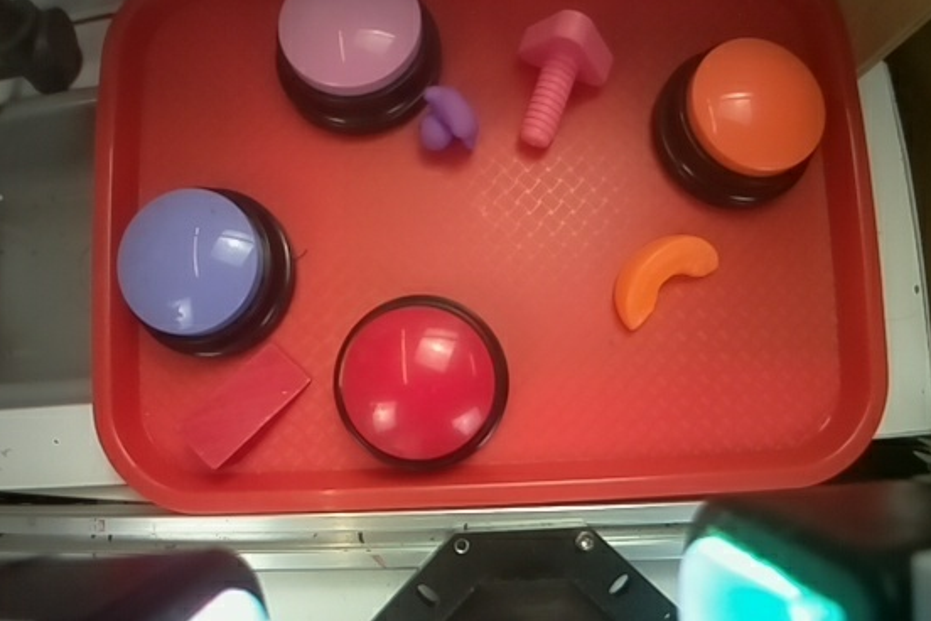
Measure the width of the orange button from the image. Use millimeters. ~71 millimetres
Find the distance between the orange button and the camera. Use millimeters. ~266 millimetres
